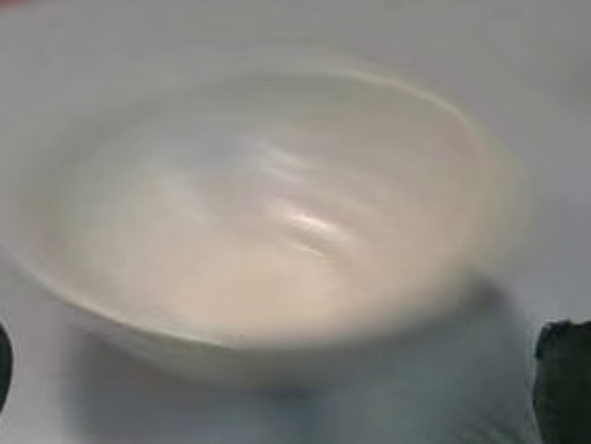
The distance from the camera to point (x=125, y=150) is 32 cm.
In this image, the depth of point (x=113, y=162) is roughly 32 cm.
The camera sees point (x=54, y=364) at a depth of 29 cm.
